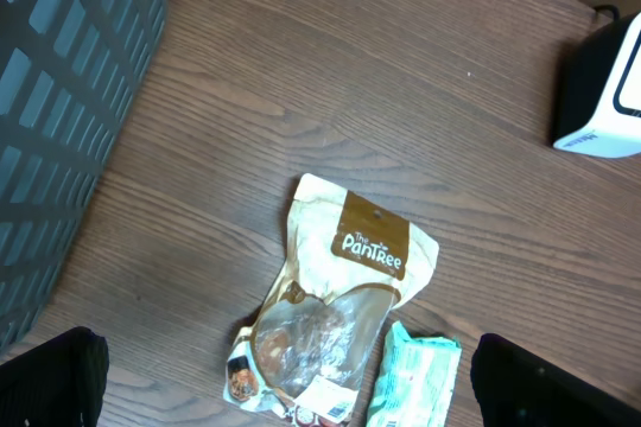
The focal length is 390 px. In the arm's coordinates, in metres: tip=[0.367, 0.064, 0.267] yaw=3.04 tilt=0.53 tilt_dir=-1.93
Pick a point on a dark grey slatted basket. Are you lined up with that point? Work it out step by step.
Dark grey slatted basket: at (25, 72)
Going straight down, the gripper lands at: (242, 264)
Offset right in the image: about -0.102 m
Offset up in the image: about 0.097 m
Image right, in the arm's axes = (cos(yaw), sin(yaw)) = (cos(3.04), sin(3.04)) = (-0.995, 0.101)
Image up, in the arm's axes = (-sin(yaw), cos(yaw)) = (-0.101, -0.995)
Move = offset right * image right + offset up * image up = -0.102 * (-0.995, 0.101) + 0.097 * (-0.101, -0.995) = (0.092, -0.107) m
Goal = tip + move = (0.367, 0.064) + (0.092, -0.107) = (0.459, -0.043) m
Length of the move = sqrt(0.092^2 + (-0.107)^2) = 0.141 m
Lined up (within 0.02 m)? 0.141 >= 0.02, so no
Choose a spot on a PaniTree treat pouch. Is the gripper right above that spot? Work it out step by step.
PaniTree treat pouch: at (360, 262)
Going straight down, the gripper lands at: (242, 264)
Offset right in the image: about 0.099 m
Offset up in the image: about 0.006 m
Image right, in the arm's axes = (cos(yaw), sin(yaw)) = (cos(3.04), sin(3.04)) = (-0.995, 0.101)
Image up, in the arm's axes = (-sin(yaw), cos(yaw)) = (-0.101, -0.995)
Move = offset right * image right + offset up * image up = 0.099 * (-0.995, 0.101) + 0.006 * (-0.101, -0.995) = (-0.099, 0.004) m
Goal = tip + move = (0.367, 0.064) + (-0.099, 0.004) = (0.268, 0.068) m
Length of the move = sqrt((-0.099)^2 + 0.004^2) = 0.099 m
Lined up (within 0.02 m)? 0.099 >= 0.02, so no
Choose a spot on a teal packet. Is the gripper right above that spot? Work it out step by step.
Teal packet: at (416, 381)
Going straight down, the gripper lands at: (242, 264)
Offset right in the image: about 0.161 m
Offset up in the image: about -0.105 m
Image right, in the arm's axes = (cos(yaw), sin(yaw)) = (cos(3.04), sin(3.04)) = (-0.995, 0.101)
Image up, in the arm's axes = (-sin(yaw), cos(yaw)) = (-0.101, -0.995)
Move = offset right * image right + offset up * image up = 0.161 * (-0.995, 0.101) + (-0.105) * (-0.101, -0.995) = (-0.150, 0.121) m
Goal = tip + move = (0.367, 0.064) + (-0.150, 0.121) = (0.217, 0.185) m
Length of the move = sqrt((-0.150)^2 + 0.121^2) = 0.193 m
Lined up (within 0.02 m)? 0.193 >= 0.02, so no
